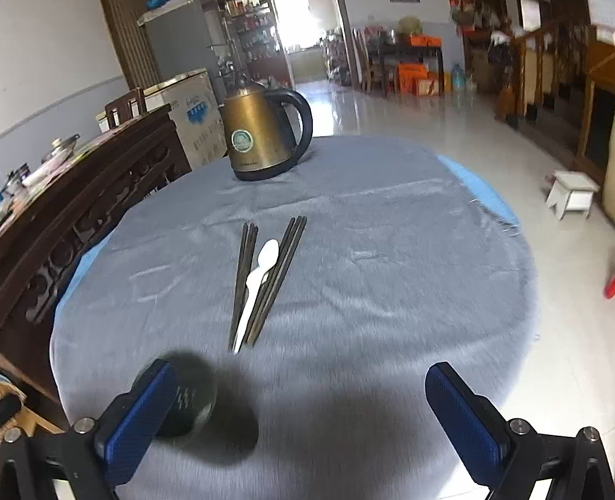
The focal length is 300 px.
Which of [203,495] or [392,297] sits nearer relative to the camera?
[203,495]

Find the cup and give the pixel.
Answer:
[201,405]

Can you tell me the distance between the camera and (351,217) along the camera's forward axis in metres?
0.492

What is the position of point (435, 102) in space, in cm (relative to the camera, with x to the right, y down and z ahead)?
(164.8, -193.4, 328.9)

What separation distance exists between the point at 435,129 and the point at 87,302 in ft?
9.439

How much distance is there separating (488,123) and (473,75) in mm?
1898

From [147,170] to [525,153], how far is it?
2.617 m

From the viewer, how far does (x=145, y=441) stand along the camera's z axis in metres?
0.068

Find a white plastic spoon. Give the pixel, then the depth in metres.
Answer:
(259, 274), 0.410 metres

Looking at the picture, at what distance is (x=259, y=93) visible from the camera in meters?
0.568

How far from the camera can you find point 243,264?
454mm

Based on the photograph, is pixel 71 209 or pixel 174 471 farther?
pixel 71 209

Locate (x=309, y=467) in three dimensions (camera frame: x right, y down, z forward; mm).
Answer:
(3, 189, 211)

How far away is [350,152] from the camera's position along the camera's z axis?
0.730 metres

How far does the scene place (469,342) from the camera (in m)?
0.273

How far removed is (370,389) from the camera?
0.261 m

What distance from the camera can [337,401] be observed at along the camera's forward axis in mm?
259

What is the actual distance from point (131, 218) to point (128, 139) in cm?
25.0

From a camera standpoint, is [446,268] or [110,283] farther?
[110,283]

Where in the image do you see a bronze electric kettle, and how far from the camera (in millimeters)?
[262, 131], 586 millimeters
